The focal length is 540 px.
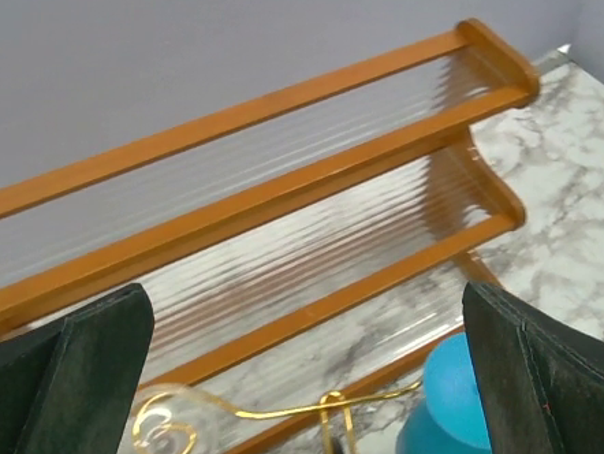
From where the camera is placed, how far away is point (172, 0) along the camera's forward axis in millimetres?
519

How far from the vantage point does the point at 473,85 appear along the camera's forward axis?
48.9 centimetres

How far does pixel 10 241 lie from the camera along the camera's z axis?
401 mm

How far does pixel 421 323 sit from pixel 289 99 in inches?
13.02

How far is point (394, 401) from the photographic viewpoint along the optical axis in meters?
0.587

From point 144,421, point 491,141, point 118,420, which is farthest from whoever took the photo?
point 491,141

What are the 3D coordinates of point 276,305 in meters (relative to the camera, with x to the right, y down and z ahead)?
(-0.030, 0.096, 0.659)

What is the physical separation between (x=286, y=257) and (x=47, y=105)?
0.324 metres

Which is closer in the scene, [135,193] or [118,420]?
[118,420]

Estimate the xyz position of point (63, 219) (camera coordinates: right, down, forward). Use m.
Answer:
(-0.178, -0.006, 0.410)

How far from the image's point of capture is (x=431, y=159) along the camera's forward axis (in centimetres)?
62.8

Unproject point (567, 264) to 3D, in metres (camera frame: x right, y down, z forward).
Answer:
(0.345, 0.049, 0.674)

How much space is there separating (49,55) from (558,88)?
0.759 metres

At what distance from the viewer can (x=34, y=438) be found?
93mm

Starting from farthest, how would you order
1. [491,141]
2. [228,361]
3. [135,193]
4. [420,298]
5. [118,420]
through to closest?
1. [491,141]
2. [420,298]
3. [228,361]
4. [135,193]
5. [118,420]

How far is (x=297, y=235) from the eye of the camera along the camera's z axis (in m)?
0.719

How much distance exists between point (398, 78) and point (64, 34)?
30.1 cm

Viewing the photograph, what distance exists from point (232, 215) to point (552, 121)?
2.130 ft

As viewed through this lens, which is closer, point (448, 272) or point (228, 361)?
point (228, 361)

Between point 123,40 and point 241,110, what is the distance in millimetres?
168

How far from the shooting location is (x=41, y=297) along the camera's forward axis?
35.1 cm

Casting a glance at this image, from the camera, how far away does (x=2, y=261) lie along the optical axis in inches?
15.84

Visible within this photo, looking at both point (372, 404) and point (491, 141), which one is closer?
point (372, 404)
